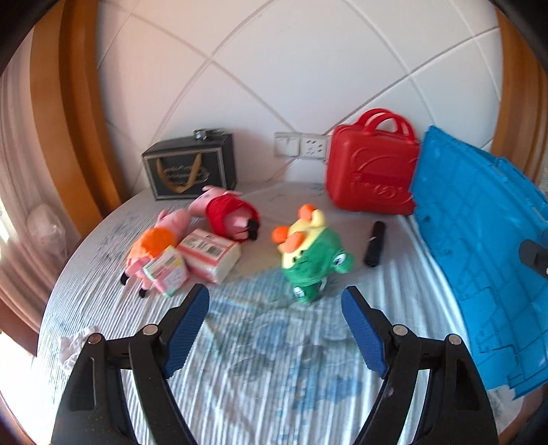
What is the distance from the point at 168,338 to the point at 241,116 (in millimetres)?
605

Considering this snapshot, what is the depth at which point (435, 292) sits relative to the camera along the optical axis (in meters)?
0.349

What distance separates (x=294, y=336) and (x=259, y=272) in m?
0.149

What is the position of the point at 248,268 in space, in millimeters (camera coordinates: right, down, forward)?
(-50, 76, 423)

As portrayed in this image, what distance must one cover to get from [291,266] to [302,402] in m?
0.224

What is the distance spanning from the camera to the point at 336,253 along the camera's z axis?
323 millimetres

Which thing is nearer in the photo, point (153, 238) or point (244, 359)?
point (244, 359)

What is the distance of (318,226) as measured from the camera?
0.391 m

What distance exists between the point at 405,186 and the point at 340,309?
36.1 cm

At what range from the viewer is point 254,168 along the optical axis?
2.134 ft

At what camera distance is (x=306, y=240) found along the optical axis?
34.4cm

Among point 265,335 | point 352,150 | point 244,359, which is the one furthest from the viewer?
point 352,150

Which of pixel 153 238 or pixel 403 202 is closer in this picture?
pixel 153 238

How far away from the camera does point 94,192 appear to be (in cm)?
58.1

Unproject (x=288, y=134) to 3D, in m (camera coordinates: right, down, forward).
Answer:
(0.045, -0.283, 0.566)

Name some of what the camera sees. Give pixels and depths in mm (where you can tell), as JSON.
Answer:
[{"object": "black gift box", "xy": [190, 168], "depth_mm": 535}, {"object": "red dress", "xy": [229, 215], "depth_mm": 428}, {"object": "black cylinder", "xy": [374, 242], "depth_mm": 436}, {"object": "red carry case", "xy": [372, 170], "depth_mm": 454}, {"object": "socket", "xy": [304, 145], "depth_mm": 584}, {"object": "crumpled tissue", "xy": [73, 342]}]

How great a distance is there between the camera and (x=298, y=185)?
664 millimetres

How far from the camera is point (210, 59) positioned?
419 mm
